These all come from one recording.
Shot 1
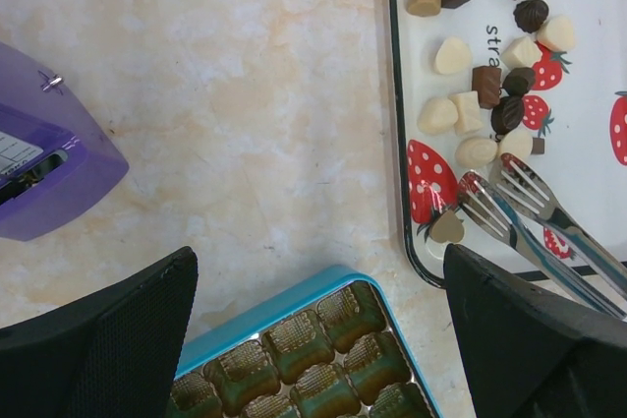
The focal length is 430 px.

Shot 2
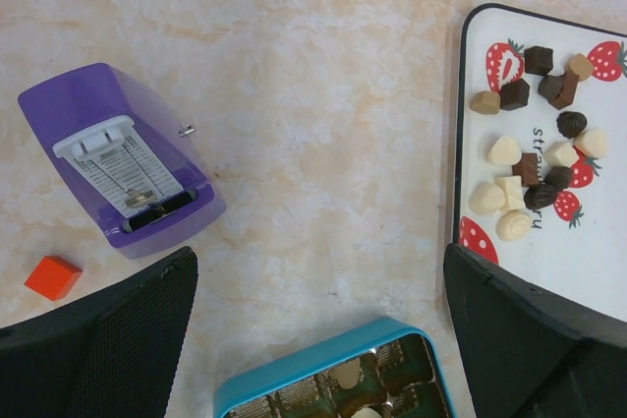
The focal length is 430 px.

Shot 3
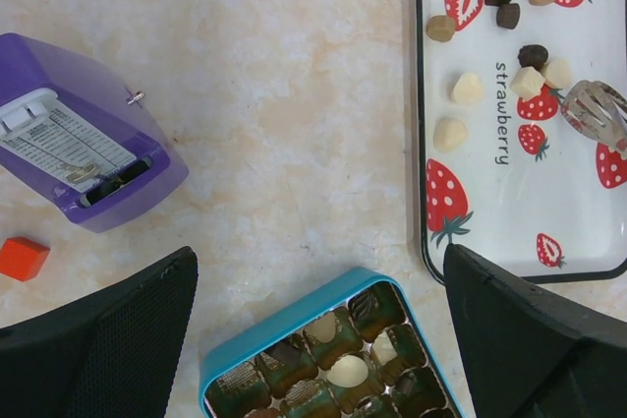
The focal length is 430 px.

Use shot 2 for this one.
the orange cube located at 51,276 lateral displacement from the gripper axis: left: 20.1cm
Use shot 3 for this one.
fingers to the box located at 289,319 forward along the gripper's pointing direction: 7.0cm
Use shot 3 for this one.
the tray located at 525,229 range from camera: 44.9cm
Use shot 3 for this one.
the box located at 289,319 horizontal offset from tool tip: left: 2.6cm
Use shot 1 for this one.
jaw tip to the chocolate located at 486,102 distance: 28.2cm
